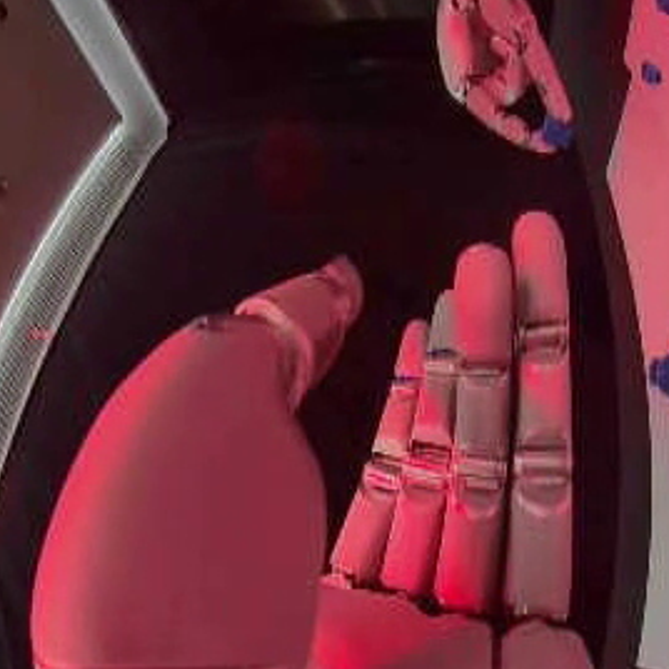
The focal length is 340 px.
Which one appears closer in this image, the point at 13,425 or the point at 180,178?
the point at 13,425

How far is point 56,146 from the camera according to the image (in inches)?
37.97

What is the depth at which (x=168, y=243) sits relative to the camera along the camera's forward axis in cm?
102.1

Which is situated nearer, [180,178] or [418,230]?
[418,230]

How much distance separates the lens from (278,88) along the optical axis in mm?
1379

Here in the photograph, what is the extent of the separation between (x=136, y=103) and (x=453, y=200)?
1.449 m

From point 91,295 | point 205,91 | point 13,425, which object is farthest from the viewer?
point 205,91

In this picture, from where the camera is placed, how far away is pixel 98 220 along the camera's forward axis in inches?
44.12

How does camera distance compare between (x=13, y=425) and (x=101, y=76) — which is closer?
(x=13, y=425)

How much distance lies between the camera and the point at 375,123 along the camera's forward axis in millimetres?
1062

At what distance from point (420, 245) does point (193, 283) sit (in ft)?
2.004

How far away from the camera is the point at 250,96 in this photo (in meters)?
1.424

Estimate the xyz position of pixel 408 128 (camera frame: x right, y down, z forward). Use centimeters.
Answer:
(23.6, -52.8, 100.9)

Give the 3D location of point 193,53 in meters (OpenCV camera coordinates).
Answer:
(-0.638, -1.083, 1.333)

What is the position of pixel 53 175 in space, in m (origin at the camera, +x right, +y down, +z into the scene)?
(-1.030, -0.514, 0.957)

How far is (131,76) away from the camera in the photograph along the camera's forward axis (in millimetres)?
1245

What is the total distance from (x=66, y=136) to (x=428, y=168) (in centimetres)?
133.0

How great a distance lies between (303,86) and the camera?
1328 mm

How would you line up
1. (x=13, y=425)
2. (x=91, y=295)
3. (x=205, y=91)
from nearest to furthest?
(x=13, y=425)
(x=91, y=295)
(x=205, y=91)

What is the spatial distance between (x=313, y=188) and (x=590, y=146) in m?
0.749

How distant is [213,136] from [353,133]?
2.122ft

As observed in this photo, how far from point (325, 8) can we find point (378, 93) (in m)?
0.436

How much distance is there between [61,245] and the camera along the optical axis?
37.77 inches
